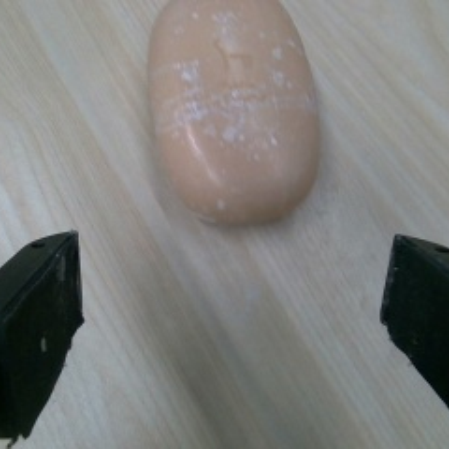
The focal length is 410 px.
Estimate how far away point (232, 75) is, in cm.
13.6
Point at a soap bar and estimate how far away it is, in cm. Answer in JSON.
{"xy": [232, 94], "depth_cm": 13.4}
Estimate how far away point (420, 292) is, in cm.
8.3
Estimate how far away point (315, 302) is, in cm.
14.8
